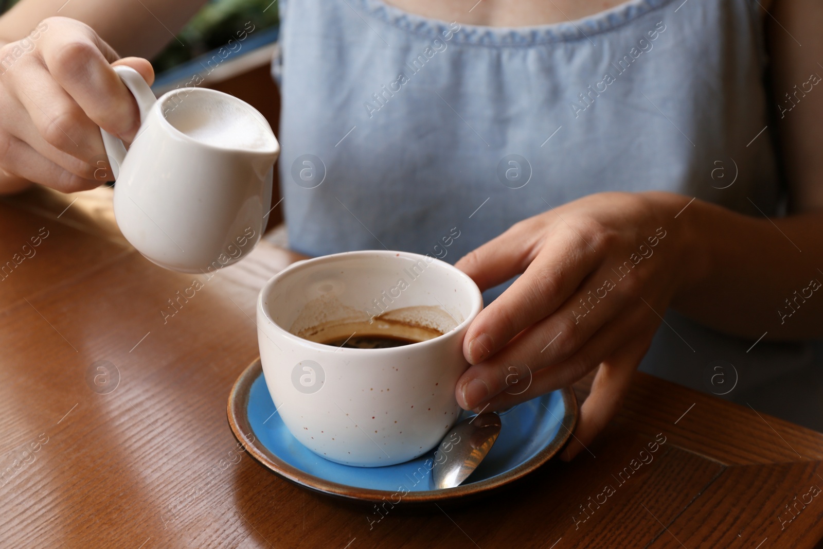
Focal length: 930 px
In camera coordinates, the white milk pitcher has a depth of 374 mm.
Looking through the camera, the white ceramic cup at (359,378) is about 372 mm away.
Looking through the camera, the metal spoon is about 396 mm away.
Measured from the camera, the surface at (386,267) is 444 mm away.
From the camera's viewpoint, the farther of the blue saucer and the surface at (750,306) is the surface at (750,306).
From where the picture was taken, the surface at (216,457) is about 410 mm away.
